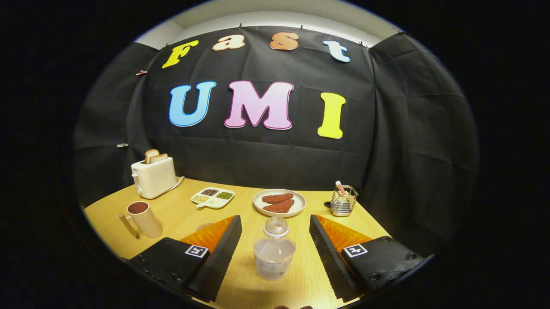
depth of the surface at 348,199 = 43 cm
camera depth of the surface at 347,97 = 71 cm
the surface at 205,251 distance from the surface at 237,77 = 86 cm
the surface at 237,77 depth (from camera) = 64 cm
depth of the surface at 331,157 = 75 cm
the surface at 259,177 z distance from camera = 73 cm
